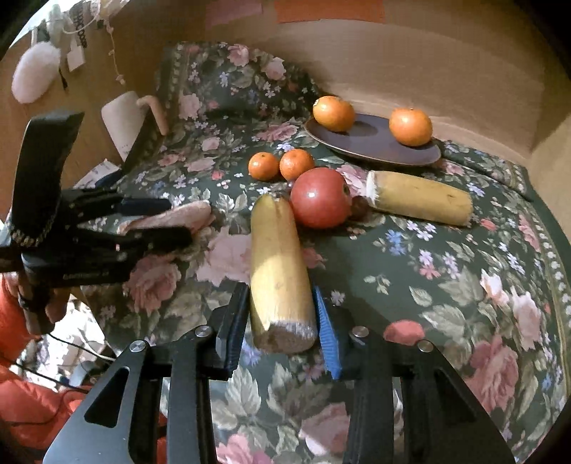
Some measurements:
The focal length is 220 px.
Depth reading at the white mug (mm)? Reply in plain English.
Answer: Measured from the camera, the white mug is 288 mm away.
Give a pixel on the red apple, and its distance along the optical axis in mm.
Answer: <320, 198>, 154 mm
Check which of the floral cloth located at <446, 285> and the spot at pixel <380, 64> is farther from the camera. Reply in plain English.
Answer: Between the spot at pixel <380, 64> and the floral cloth located at <446, 285>, the one that lies farther from the camera is the spot at pixel <380, 64>.
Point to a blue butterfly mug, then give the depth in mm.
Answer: I don't see any blue butterfly mug in this image.
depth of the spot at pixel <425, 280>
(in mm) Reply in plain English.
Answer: The spot at pixel <425, 280> has a depth from the camera of 129 mm.
